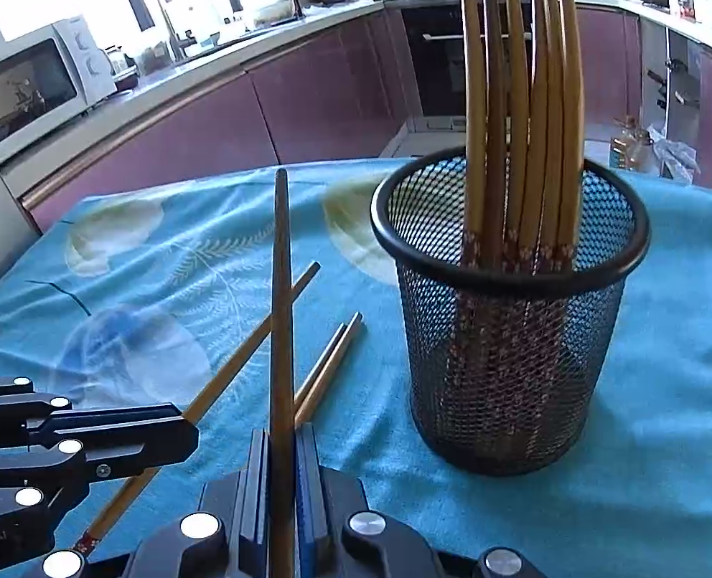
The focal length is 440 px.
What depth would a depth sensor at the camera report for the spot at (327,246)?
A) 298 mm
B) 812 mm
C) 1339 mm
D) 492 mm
A
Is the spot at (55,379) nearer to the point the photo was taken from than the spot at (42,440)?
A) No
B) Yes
A
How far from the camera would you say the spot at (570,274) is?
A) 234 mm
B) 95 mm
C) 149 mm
B
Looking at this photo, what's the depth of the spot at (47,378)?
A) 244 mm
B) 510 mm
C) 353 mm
A
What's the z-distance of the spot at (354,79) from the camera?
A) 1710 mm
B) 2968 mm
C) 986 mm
A
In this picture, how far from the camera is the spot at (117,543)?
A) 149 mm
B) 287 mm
A
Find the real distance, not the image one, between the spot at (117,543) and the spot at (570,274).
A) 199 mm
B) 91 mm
A
